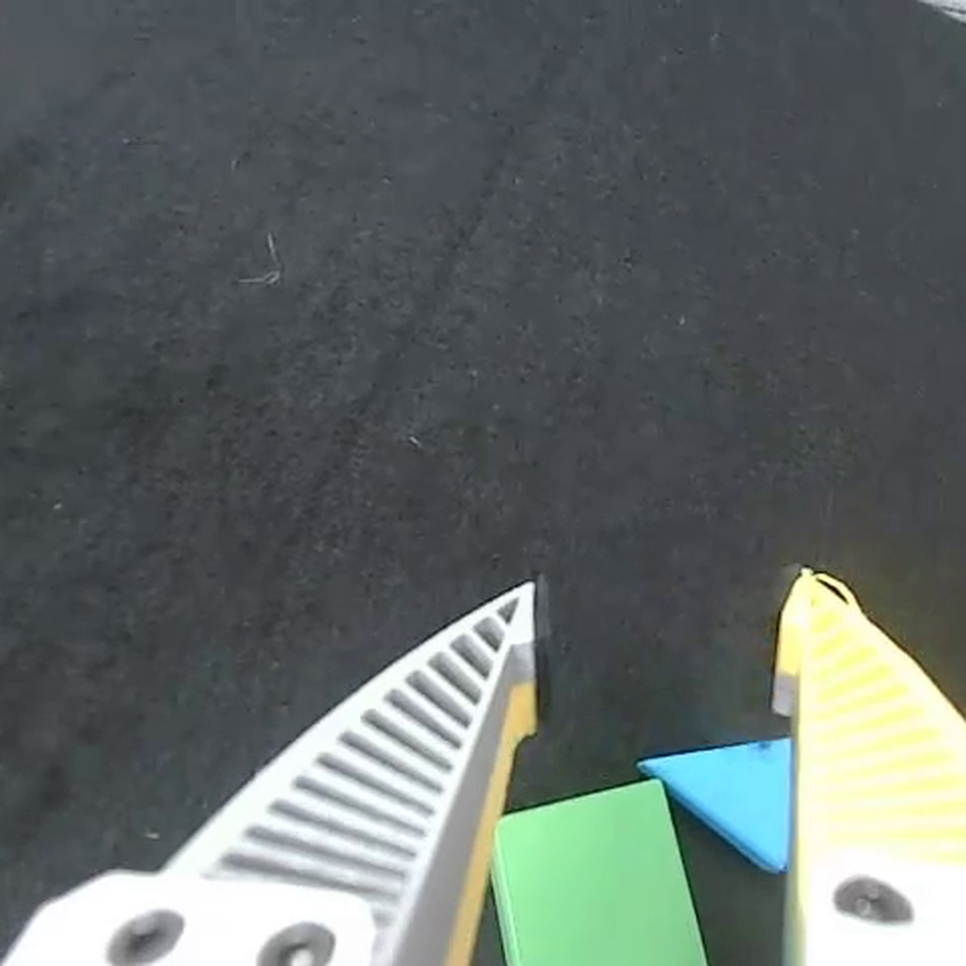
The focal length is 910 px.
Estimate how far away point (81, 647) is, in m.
0.173
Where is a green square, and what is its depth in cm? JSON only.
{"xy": [588, 874], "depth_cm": 16.8}
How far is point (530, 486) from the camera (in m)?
0.206
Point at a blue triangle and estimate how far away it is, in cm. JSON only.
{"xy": [735, 785], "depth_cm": 18.4}
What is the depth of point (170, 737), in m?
0.170
